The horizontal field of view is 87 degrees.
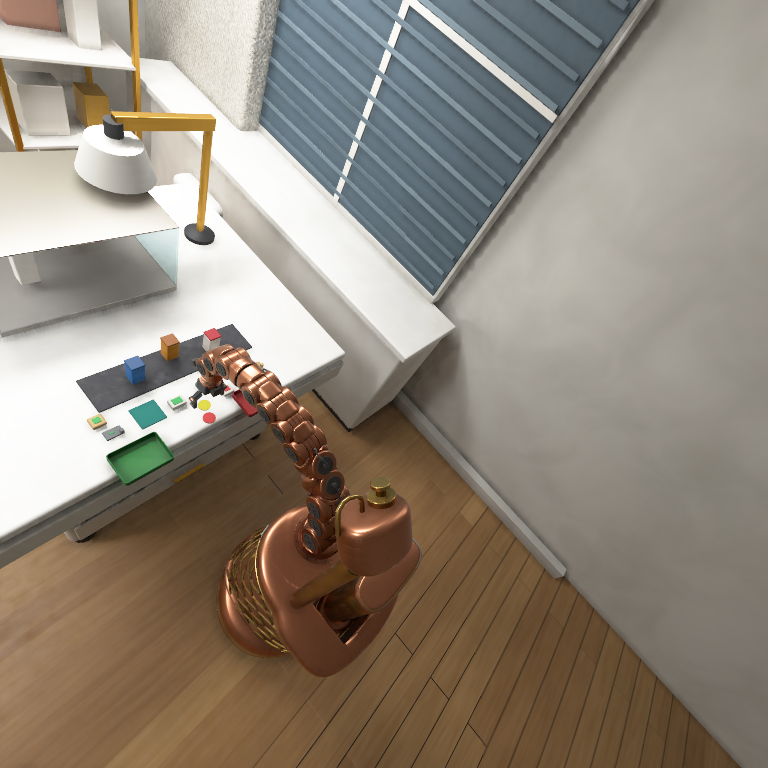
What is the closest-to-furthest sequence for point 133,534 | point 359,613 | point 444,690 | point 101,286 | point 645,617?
1. point 359,613
2. point 101,286
3. point 133,534
4. point 444,690
5. point 645,617

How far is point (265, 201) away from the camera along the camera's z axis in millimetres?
2348

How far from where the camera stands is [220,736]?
1679mm

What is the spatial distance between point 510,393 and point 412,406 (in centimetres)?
79.1

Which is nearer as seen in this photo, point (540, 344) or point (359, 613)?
point (359, 613)

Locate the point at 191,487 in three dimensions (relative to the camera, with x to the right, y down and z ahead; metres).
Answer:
(-1.039, 0.559, 2.168)

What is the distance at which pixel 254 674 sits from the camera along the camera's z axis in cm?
183.8

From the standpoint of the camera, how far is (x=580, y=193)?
5.954 feet

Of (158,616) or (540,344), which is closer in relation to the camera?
(158,616)

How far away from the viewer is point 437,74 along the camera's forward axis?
188.0 centimetres

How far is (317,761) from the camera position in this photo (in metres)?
1.76

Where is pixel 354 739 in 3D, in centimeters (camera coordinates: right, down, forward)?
(-13.6, 164.3, 185.5)

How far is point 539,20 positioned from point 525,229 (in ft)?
2.61

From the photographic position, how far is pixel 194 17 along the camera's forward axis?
2.48m

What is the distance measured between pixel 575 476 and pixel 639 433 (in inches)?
19.49

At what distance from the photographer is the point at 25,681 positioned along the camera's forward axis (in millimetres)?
1543

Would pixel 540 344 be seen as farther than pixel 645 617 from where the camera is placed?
No

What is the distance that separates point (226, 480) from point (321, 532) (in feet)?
4.09

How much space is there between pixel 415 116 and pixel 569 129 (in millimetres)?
749

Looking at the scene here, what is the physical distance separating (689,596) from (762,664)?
0.47 metres

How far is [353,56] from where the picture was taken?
6.895 feet

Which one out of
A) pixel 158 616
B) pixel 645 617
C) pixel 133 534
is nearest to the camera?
pixel 158 616

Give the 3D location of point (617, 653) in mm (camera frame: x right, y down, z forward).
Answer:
(1557, 1797, 2678)
